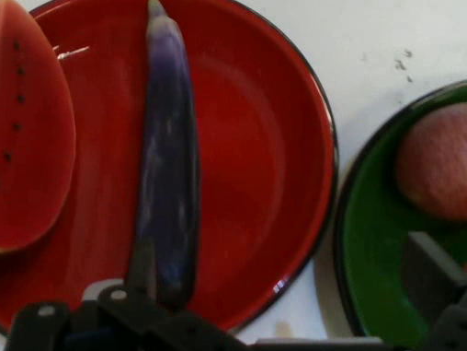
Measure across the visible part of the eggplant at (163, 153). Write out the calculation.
Physical size: about 3.3 cm
Edges: (142, 152), (198, 155)
Size in pixels = sqrt((198 - 142)^2 + (155 - 152)^2) = 56 px
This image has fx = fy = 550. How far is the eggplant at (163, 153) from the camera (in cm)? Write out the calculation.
Distance from the camera = focal length * physical size / size in pixels = 550 * 3.3 / 56 = 32.4 cm
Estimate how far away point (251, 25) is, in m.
0.36
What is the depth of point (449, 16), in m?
0.39
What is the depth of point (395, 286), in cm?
31.1
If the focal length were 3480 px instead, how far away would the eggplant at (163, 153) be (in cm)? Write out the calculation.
Distance from the camera = focal length * physical size / size in pixels = 3480 * 3.3 / 56 = 205.1 cm
